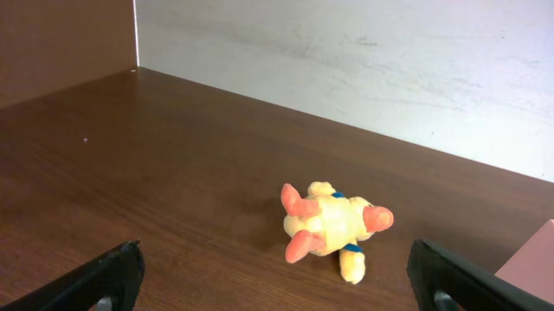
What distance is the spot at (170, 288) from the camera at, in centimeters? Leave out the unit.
25.1
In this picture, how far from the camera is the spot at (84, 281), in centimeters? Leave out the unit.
6.8
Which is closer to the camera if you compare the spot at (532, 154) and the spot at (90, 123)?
spot at (90, 123)
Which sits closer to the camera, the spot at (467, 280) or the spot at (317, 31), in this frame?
spot at (467, 280)
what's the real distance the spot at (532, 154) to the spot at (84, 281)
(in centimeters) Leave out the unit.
70.5
